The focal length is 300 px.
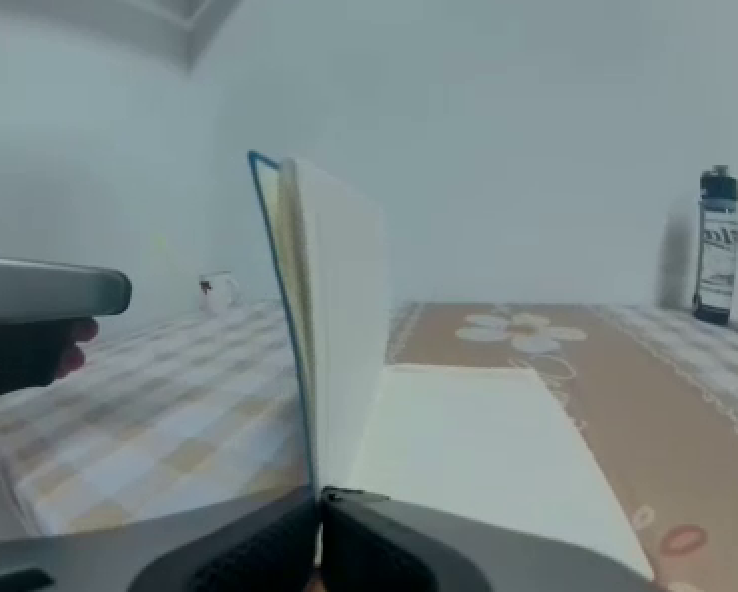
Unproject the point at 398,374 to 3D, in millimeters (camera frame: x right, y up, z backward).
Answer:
(29, -75, -288)

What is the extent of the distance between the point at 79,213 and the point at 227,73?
20.34 inches

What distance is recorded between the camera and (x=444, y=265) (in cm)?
60.7

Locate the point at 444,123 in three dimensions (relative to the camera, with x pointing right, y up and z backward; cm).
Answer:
(15.2, 33.4, -56.2)

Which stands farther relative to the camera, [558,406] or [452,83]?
[452,83]

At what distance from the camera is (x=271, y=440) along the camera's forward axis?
18.9cm

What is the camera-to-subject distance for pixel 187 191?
692 mm

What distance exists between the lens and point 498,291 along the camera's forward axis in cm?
58.6

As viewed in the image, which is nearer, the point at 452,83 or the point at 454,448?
the point at 454,448

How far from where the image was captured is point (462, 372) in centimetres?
28.6

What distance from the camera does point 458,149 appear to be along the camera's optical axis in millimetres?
564

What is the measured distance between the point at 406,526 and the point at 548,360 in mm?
298

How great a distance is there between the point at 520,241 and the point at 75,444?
2.286 ft

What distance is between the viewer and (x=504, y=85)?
0.52 m

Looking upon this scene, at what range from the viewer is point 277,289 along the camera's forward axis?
0.72 m

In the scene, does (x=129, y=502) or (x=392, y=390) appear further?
(x=392, y=390)

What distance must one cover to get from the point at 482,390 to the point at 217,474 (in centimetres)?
21.6

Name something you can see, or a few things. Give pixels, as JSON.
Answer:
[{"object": "brown runner", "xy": [718, 432]}]
